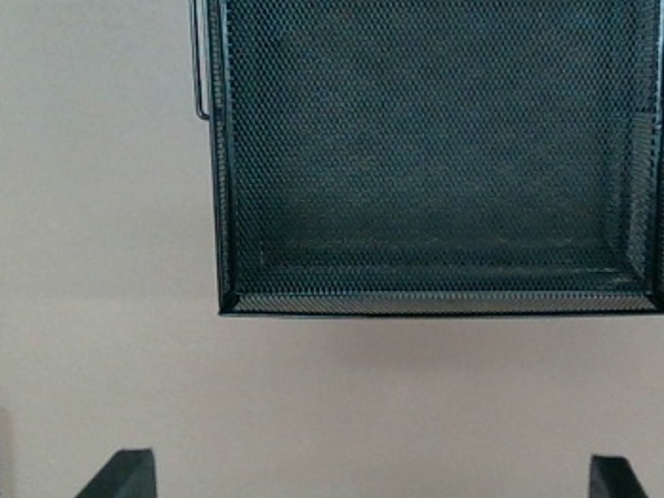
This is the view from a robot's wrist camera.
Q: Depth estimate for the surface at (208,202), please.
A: 21.9 in
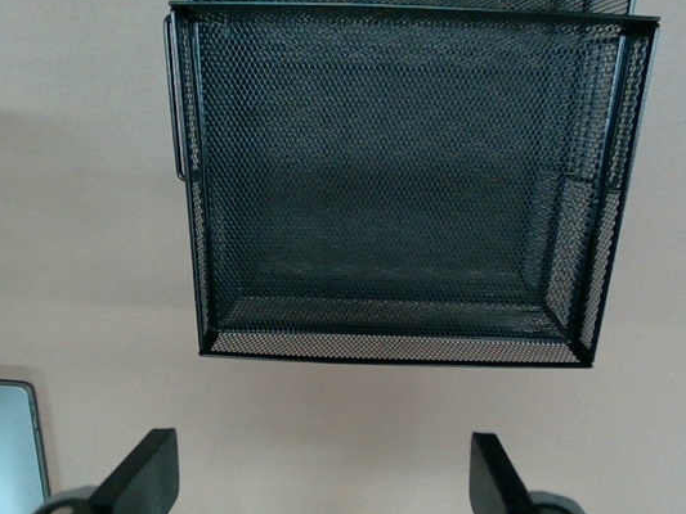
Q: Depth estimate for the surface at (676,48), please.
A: 15.3 in
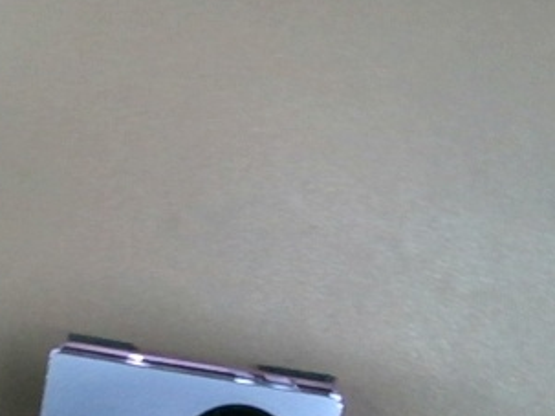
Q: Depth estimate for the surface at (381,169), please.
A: 7.6 in
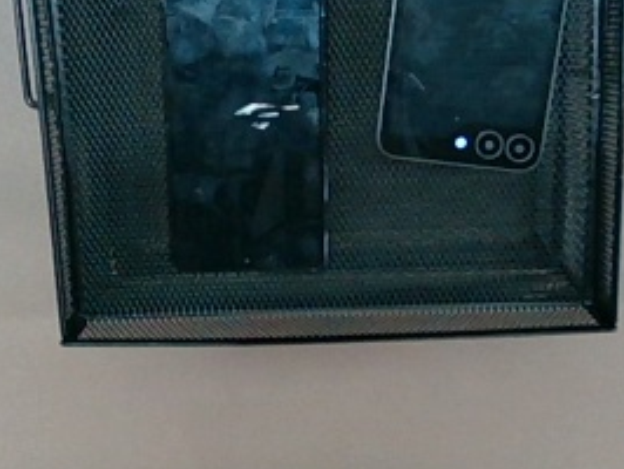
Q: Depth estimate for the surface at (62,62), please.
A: 15.9 in
